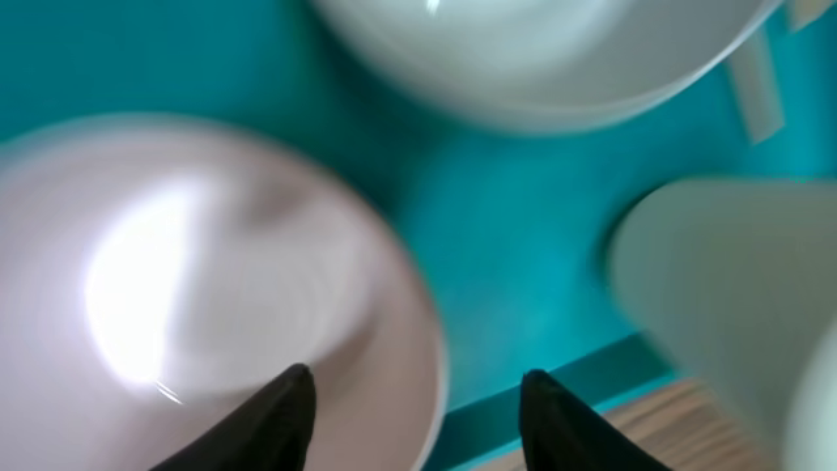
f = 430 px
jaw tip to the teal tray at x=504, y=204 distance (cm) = 7.1
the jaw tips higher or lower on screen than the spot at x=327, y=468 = higher
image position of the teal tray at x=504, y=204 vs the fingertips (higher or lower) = higher
